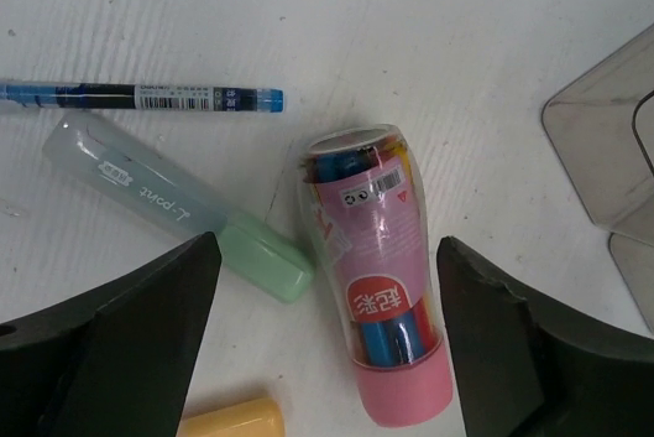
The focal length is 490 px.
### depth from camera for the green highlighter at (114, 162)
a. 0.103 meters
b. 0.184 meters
b.

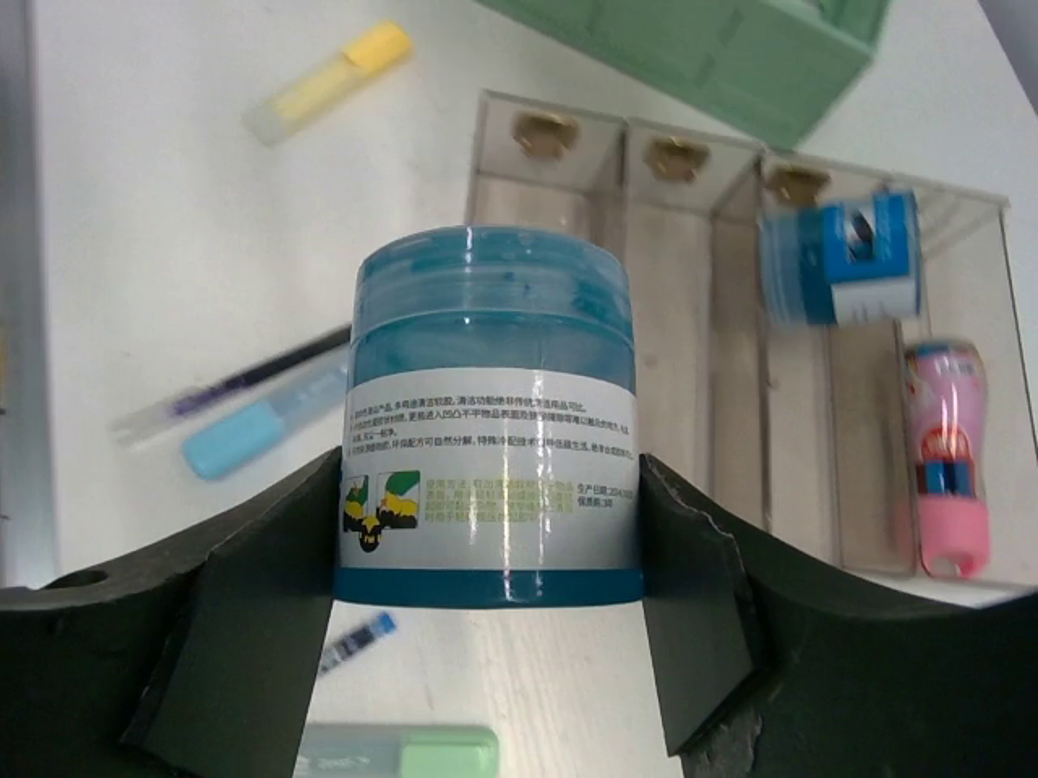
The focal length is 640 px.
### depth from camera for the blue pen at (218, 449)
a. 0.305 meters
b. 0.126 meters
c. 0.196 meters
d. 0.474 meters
a.

